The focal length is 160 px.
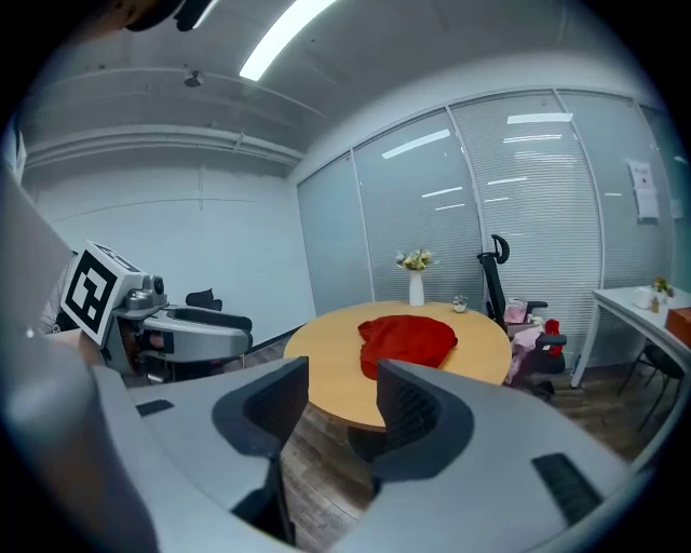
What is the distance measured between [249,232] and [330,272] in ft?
3.91

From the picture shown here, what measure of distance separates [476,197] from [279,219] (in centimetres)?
230.3

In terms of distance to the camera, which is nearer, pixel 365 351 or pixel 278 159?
pixel 365 351

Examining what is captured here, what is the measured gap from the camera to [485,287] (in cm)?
106.5

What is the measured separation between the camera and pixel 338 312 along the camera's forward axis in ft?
3.60

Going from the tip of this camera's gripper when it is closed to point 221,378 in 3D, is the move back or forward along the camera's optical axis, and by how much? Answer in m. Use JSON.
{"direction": "back", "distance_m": 0.044}

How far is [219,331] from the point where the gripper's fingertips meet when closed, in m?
0.10

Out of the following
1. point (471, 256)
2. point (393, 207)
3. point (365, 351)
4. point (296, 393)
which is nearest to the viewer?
point (296, 393)

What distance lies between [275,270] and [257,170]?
1.53 m

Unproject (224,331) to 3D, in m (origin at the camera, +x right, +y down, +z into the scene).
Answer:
(-0.105, 0.047, 0.123)

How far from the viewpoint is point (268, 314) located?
6.624 feet

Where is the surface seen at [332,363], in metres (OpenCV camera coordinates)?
(-0.035, 0.298, 0.532)

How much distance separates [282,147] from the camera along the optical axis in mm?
1779

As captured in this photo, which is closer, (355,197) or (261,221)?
(355,197)

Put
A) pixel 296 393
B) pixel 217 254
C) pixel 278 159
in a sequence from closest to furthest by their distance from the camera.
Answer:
pixel 296 393, pixel 217 254, pixel 278 159

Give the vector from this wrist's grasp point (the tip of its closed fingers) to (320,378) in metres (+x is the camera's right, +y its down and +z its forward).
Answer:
(-0.061, 0.258, 0.351)

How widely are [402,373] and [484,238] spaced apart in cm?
146.7

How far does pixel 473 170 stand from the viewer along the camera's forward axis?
93.7cm

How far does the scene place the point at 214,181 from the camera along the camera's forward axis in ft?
5.15

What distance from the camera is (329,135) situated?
1727 mm

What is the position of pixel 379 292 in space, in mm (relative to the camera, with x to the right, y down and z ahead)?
(409, 147, 1736)

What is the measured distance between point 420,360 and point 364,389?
17.8cm

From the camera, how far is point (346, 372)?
0.48 meters

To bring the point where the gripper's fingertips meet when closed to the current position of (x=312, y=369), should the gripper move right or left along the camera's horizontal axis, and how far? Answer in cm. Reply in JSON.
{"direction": "left", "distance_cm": 9.2}

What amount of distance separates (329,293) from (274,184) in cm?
183.6

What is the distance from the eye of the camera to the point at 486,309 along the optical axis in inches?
42.62

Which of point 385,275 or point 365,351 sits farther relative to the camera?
point 385,275
